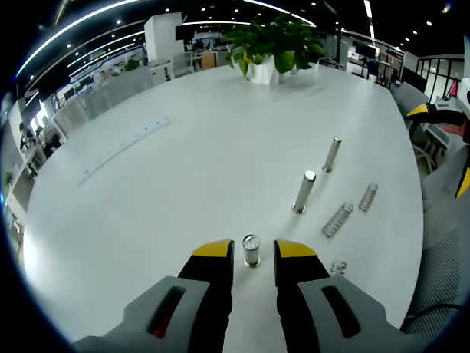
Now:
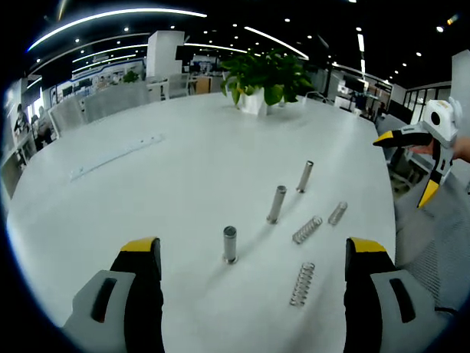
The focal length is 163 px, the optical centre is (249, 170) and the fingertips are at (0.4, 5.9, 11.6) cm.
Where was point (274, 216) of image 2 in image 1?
[301, 205]
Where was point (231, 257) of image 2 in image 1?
[253, 260]
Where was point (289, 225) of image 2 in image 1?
[317, 215]
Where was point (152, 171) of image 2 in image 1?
[160, 160]
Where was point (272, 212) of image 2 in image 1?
[298, 202]
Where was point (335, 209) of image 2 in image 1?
[365, 192]
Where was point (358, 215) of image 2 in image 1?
[388, 195]
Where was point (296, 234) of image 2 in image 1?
[326, 226]
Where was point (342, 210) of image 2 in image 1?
[373, 193]
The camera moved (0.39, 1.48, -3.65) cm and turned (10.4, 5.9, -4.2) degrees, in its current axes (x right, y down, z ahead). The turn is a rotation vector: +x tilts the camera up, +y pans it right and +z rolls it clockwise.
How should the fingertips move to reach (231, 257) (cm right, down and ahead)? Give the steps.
Match in image 1: (253, 260)
Lens distortion: significant, but it mostly cancels in the depth
With the camera's turn undone = (253, 260) rotated by (-10.4, -5.9, 4.2) degrees = (227, 303)
Shift in y = 303 − 257 = 46 px
Pixels from centre = 303 − 170 = 133 px
Depth = (focal length × move down − pixels from centre × move ahead) ÷ shift = (163 × 1.48 − 133 × (-3.65)) ÷ 46 = (241.24 − (-485.45)) ÷ 46 = 726.69 ÷ 46 = 15.8 cm
Right of the camera ≈ -1.9 cm
Down from the camera ≈ 9.5 cm
Offset = (right, down, depth) − fingertips = (-1.9, 9.5, 15.8) − (0.4, 5.9, 11.6) = (-2.3, 3.6, 4.2) cm
Between the fingers? no
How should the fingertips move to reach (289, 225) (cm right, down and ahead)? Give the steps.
Match in image 1: (317, 215)
Lens distortion: small
With the camera's turn undone = (317, 215) rotated by (-10.4, -5.9, 4.2) degrees = (297, 251)
Shift in y = 251 − 225 = 26 px
Pixels from centre = 251 − 170 = 81 px
Depth = (focal length × move down − pixels from centre × move ahead) ÷ shift = (163 × 1.48 − 81 × (-3.65)) ÷ 26 = (241.24 − (-295.65)) ÷ 26 = 536.89 ÷ 26 = 20.6 cm
Right of the camera ≈ 5.4 cm
Down from the camera ≈ 7.5 cm
Offset = (right, down, depth) − fingertips = (5.4, 7.5, 20.6) − (0.4, 5.9, 11.6) = (5.0, 1.6, 9.0) cm
Between the fingers? no
